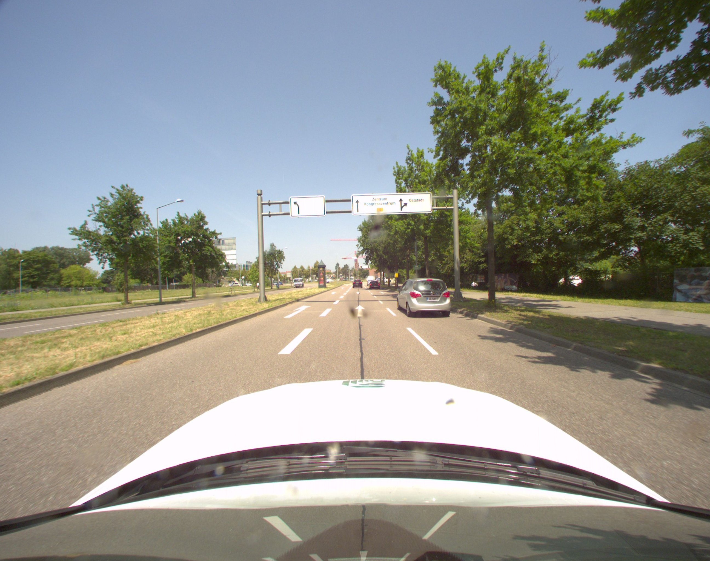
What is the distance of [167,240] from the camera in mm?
28637

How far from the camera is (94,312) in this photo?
18.6 m

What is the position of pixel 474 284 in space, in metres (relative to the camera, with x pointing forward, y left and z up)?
(30.75, -13.26, -0.63)

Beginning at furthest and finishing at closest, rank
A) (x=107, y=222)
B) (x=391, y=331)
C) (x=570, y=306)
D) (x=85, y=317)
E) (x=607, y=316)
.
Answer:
(x=107, y=222)
(x=85, y=317)
(x=570, y=306)
(x=607, y=316)
(x=391, y=331)

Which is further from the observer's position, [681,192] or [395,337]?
[681,192]

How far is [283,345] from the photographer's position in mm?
6383

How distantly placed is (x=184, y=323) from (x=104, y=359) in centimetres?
422

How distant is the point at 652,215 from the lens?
48.6 feet

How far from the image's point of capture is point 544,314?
9596mm

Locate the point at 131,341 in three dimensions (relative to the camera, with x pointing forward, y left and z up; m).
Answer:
(5.97, 5.12, -1.39)

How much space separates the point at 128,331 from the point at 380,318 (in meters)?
7.83

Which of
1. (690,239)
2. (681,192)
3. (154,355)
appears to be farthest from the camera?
(681,192)

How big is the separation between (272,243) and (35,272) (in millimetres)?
65466

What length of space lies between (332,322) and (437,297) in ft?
13.3

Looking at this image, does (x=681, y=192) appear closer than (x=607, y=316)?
No

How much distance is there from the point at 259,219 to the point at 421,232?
1117 centimetres

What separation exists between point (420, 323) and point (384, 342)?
317 centimetres

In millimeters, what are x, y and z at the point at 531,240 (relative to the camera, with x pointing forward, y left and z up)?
(21152, -13661, 3021)

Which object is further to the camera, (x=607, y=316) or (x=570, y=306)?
(x=570, y=306)

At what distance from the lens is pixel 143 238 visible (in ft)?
75.8

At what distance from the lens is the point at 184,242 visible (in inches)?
1293

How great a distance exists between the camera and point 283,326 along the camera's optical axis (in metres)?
8.77

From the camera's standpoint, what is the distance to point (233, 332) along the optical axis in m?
7.93
